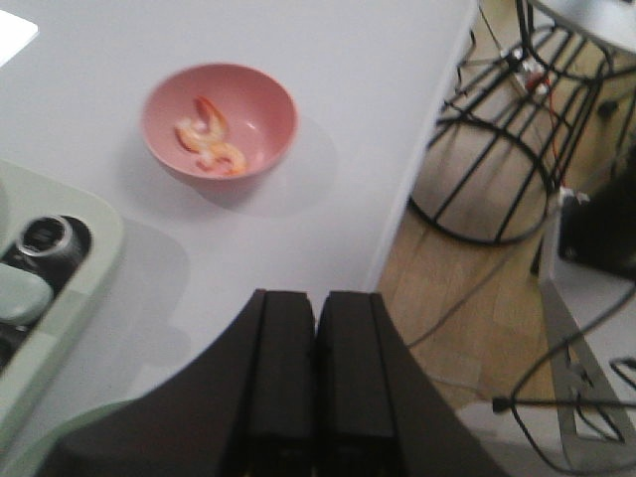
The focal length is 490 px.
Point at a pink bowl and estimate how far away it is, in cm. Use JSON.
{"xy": [256, 106], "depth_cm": 46.6}
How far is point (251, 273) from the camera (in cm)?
41.3
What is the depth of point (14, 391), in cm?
29.0
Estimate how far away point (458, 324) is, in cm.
127.9
